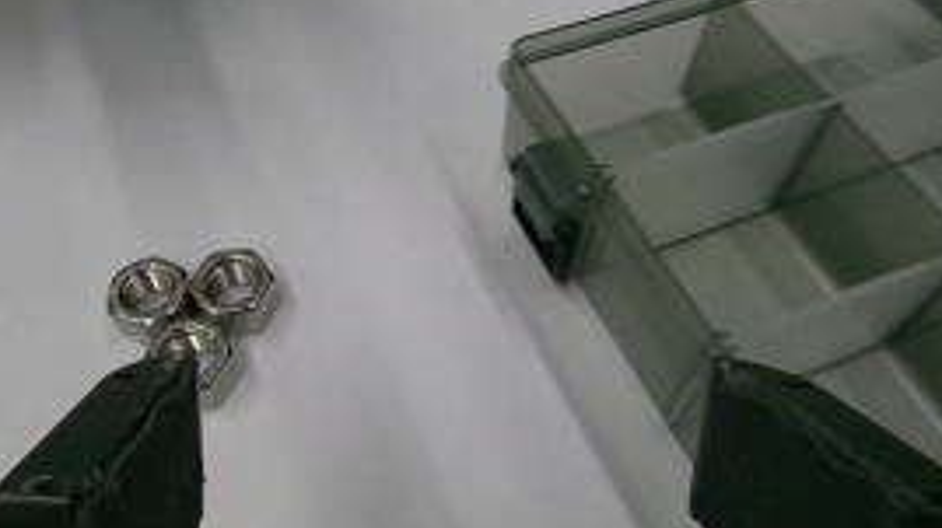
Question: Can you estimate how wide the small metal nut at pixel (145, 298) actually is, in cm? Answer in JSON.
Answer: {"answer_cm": 2.2}

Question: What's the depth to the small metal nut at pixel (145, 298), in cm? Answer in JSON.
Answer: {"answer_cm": 21.2}

